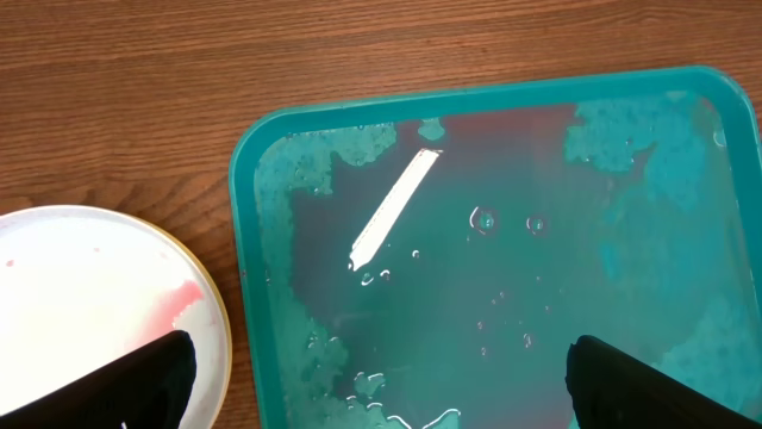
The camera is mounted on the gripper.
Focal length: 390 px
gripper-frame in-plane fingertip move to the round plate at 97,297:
Left: 18.3 cm, down: 8.3 cm
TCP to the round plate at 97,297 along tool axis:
12.6 cm
